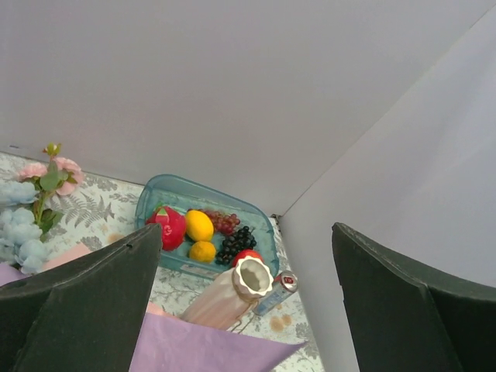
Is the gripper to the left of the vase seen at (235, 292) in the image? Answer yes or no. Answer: no
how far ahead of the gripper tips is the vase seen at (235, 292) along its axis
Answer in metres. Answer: 0.104
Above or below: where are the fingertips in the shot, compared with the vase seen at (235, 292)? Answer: above
